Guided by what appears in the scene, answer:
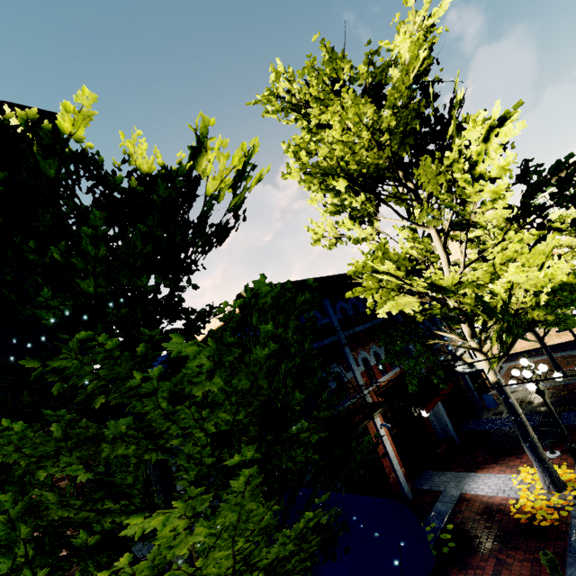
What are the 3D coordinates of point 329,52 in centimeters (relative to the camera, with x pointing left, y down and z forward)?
(-129, -723, 885)

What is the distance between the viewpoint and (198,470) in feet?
8.15

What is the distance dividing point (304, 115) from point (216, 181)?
9836 mm

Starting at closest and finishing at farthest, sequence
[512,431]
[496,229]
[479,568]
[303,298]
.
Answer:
[303,298] < [479,568] < [512,431] < [496,229]

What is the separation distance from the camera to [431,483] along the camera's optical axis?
1148 cm

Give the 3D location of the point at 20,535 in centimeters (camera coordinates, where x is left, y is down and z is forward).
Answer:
(202, 187, 217)

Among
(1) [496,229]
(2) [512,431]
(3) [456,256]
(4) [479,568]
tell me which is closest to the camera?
(4) [479,568]

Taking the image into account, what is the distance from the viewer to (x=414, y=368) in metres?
7.88

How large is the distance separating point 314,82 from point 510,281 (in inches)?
333

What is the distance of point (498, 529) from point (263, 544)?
993 cm

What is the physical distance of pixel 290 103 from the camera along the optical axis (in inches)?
406

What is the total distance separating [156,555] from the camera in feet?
5.99

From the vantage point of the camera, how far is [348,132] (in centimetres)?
950

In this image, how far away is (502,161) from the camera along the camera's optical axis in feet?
22.7

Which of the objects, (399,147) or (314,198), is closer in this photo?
(399,147)

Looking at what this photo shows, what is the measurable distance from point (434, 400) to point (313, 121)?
37.8 feet

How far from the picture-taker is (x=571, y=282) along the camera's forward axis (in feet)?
25.0

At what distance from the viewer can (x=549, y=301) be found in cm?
727

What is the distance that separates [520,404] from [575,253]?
21363mm

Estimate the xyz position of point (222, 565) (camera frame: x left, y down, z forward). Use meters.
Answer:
(0.49, 2.07, 2.15)

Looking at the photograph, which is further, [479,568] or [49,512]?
[479,568]

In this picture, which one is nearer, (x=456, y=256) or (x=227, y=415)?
(x=227, y=415)

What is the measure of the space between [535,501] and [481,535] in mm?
2035
